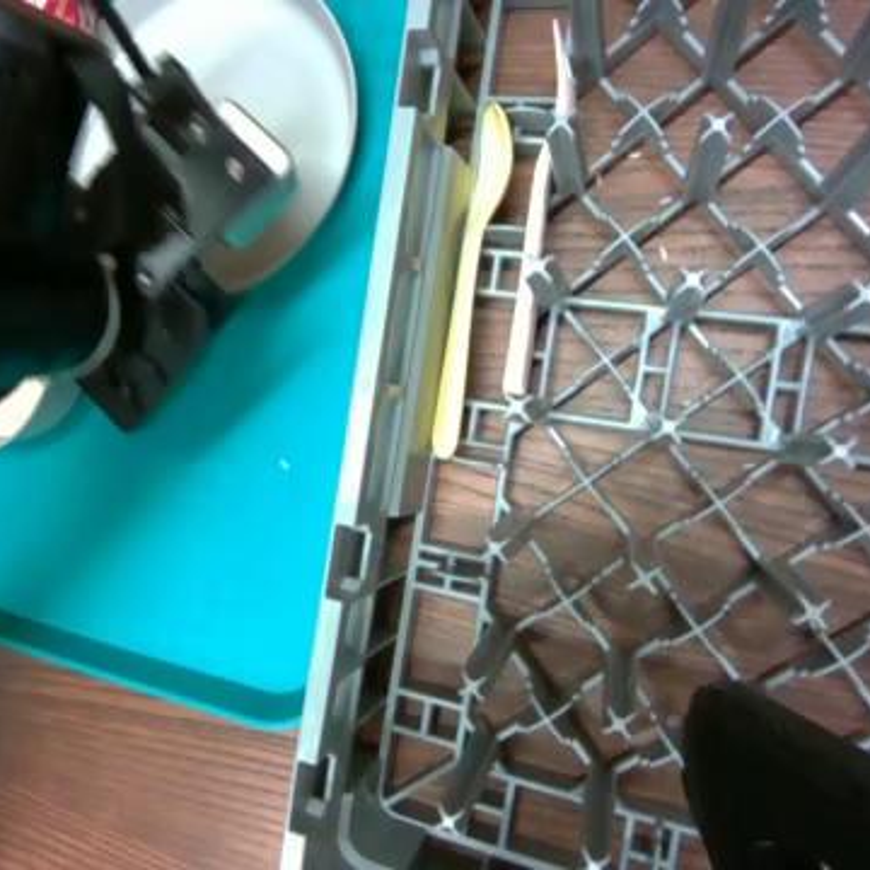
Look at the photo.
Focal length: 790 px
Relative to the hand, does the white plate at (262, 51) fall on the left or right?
Left
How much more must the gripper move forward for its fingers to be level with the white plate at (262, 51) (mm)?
Around 393mm
